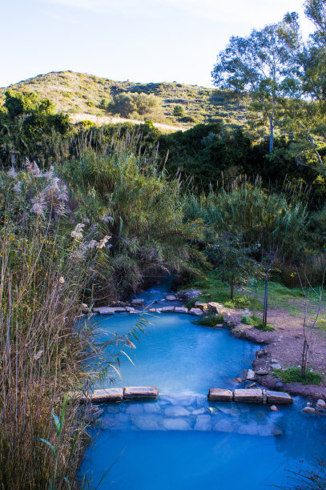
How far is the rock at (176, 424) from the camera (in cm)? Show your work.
Opposite edges: (162, 424), (189, 424)
Real size ~ 21.0 cm
Size in pixels = 189 - 162 = 27 px
Focal length ~ 370 px
Distance from the camera = focal length * real size / size in pixels = 370 * 21.0 / 27 = 287.8 cm
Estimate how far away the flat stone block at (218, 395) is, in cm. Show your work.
Opposite edges: (207, 394), (233, 395)
Real size ~ 21.4 cm
Size in pixels = sqrt((233 - 207)**2 + (395 - 394)**2) = 26 px
Distance from the camera = focal length * real size / size in pixels = 370 * 21.4 / 26 = 304.5 cm
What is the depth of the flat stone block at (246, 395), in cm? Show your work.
Opposite edges: (233, 396), (263, 396)
Real size ~ 24.9 cm
Size in pixels = 263 - 233 = 30 px
Distance from the camera = focal length * real size / size in pixels = 370 * 24.9 / 30 = 307.1 cm
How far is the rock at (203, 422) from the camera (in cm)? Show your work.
Opposite edges: (194, 425), (211, 425)
Real size ~ 12.6 cm
Size in pixels = 211 - 194 = 17 px
Distance from the camera = focal length * real size / size in pixels = 370 * 12.6 / 17 = 274.2 cm
